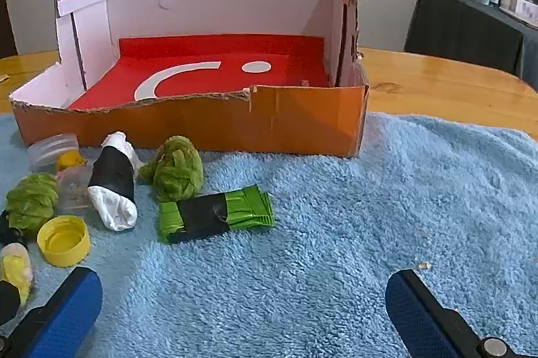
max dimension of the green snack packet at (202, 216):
6 cm
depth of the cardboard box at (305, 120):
22 cm
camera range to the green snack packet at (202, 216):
18 cm
